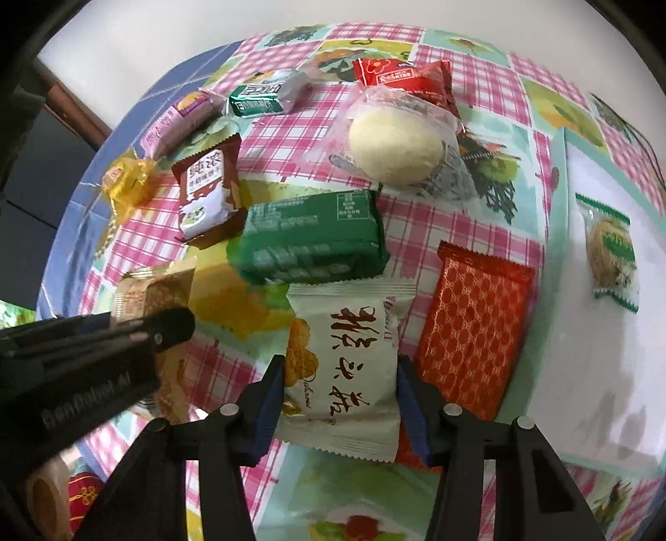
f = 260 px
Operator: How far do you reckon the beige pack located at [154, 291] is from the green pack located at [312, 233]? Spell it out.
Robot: nine centimetres
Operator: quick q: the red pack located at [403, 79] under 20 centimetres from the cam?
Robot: yes
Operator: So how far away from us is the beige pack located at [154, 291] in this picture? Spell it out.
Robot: eleven centimetres
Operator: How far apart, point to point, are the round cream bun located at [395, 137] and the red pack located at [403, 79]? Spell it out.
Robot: seven centimetres
